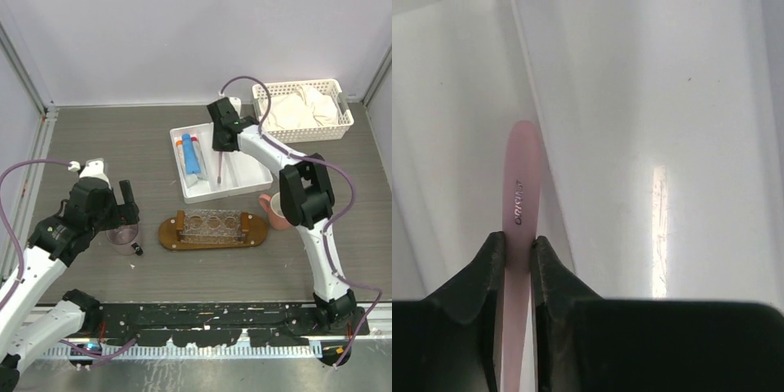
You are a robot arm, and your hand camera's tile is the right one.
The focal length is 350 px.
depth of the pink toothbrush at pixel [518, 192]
0.136 metres.
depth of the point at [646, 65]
0.160 metres.
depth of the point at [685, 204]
0.175 metres.
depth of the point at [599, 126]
0.163 metres.
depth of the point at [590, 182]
0.168 metres.
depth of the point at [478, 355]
0.058 metres.
